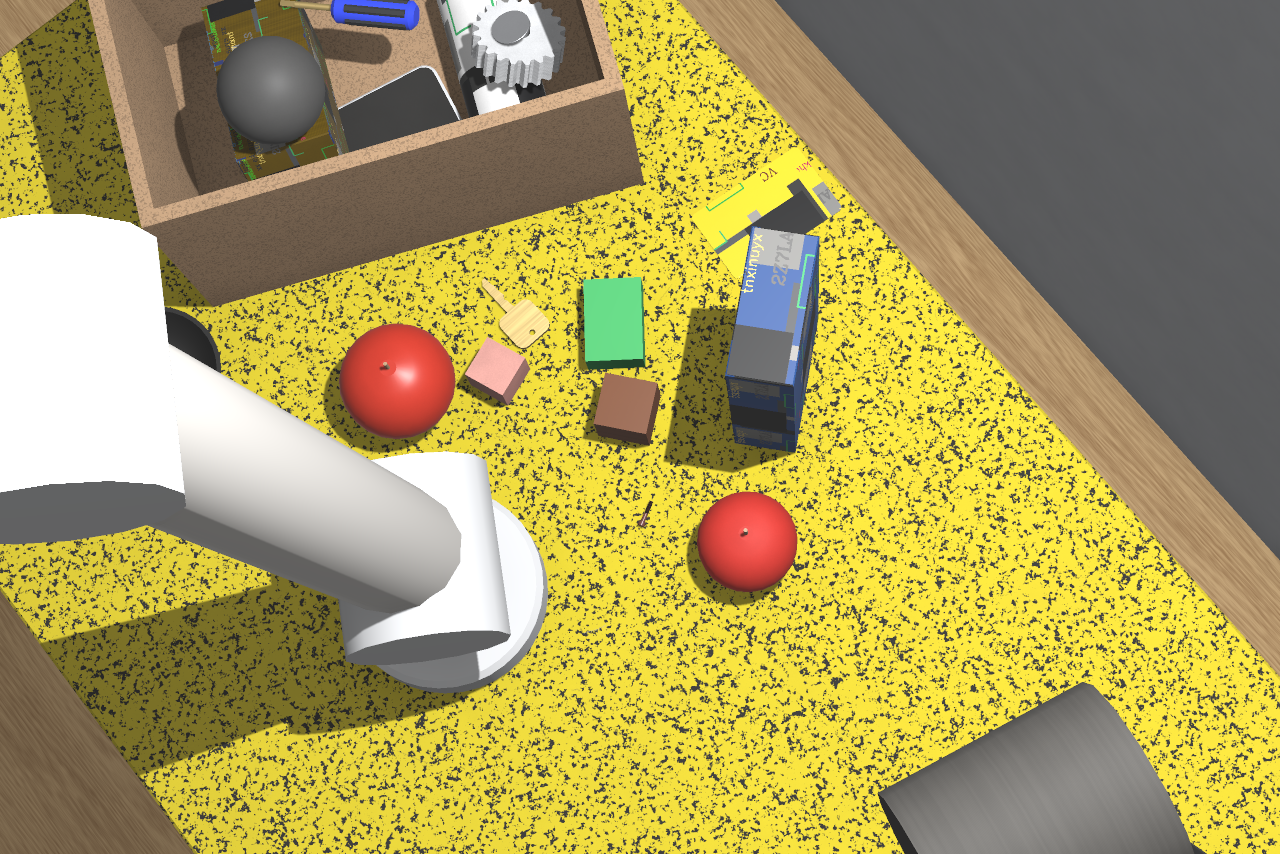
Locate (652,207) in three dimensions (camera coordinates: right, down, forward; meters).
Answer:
(0.008, -0.146, 1.534)

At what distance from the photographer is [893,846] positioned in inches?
56.21

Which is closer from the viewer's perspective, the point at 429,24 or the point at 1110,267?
the point at 429,24

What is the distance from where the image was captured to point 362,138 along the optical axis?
5.079 feet

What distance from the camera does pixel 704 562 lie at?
1439 millimetres

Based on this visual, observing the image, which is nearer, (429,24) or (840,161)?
(429,24)

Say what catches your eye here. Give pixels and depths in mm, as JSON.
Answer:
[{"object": "box", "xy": [773, 338], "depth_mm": 1325}, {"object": "card", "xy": [766, 205], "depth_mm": 1528}]

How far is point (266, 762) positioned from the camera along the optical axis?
146.8cm

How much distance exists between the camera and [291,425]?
1.08 metres

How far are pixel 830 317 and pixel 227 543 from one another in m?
0.56

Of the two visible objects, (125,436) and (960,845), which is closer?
(125,436)

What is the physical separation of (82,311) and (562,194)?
2.215ft

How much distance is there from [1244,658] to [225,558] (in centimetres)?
65.3

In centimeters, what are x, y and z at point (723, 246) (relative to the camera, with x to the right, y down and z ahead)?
(5.5, -11.9, 152.3)

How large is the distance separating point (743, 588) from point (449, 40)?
0.42 metres

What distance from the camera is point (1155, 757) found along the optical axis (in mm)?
1429

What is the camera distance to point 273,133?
4.627 ft

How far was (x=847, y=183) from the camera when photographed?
2379 mm
